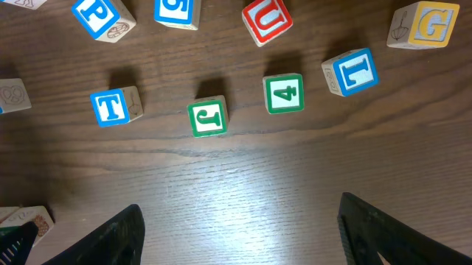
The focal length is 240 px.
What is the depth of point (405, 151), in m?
0.23
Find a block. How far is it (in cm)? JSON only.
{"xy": [423, 21], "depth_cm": 17.7}
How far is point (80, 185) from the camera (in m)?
0.26
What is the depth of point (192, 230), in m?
0.27
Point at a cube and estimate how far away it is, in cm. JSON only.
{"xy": [349, 70], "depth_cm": 18.8}
